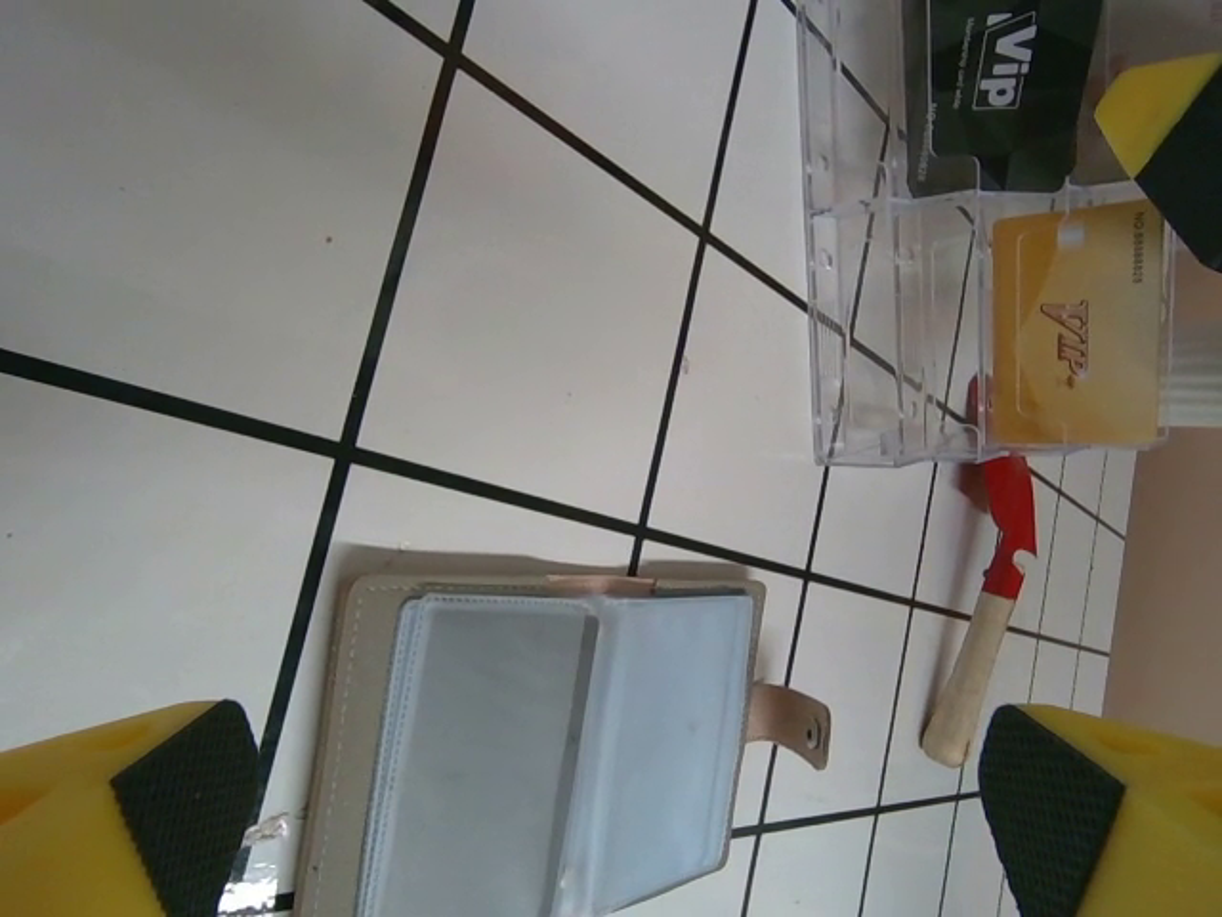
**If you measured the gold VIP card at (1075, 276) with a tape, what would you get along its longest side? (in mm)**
About 86 millimetres

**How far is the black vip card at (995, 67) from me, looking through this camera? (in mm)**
About 263 millimetres

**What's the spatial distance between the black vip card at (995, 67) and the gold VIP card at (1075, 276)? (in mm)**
About 81 millimetres

